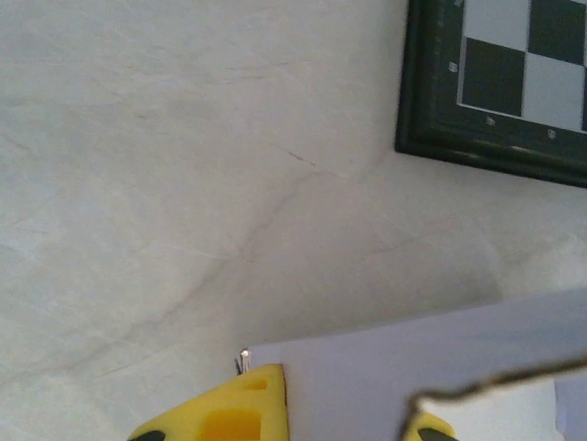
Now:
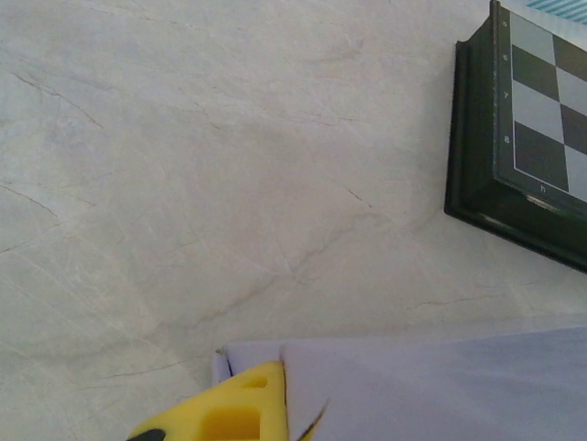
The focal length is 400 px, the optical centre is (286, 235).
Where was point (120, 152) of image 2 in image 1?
[55, 173]
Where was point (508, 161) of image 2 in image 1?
[451, 96]
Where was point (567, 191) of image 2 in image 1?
[519, 116]
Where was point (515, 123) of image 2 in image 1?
[467, 40]
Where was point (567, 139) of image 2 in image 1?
[531, 44]
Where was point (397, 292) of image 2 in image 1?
[344, 248]
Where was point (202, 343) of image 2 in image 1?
[171, 333]
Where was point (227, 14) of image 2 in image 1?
out of view
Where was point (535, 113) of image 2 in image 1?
[495, 16]
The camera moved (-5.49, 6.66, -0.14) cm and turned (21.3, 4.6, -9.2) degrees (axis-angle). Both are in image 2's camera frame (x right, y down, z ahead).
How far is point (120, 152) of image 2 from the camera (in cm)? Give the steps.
Same point in image 1: (55, 173)
Lens distortion: small
Without the rotation = (55, 173) rotated by (-21.3, -4.6, 9.2) degrees = (13, 283)
Disparity in y = 283 − 152 = 131 px
Pixels from centre = 283 − 235 = 48 px
Depth = (focal length × move down − pixels from centre × move ahead) / disparity = (400 × 6.66 − 48 × (-0.14)) / 131 = (2664 − (-6.72)) / 131 = 2670.72 / 131 = 20.4 cm
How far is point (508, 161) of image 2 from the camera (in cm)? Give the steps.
Same point in image 1: (451, 96)
Lens distortion: small
Without the rotation = (451, 96) rotated by (-21.3, -4.6, 9.2) degrees = (415, 274)
Disparity in y = 274 − 161 = 113 px
Pixels from centre = 274 − 235 = 39 px
Depth = (focal length × move down − pixels from centre × move ahead) / disparity = (400 × 6.66 − 39 × (-0.14)) / 113 = (2664 − (-5.46)) / 113 = 2669.46 / 113 = 23.6 cm
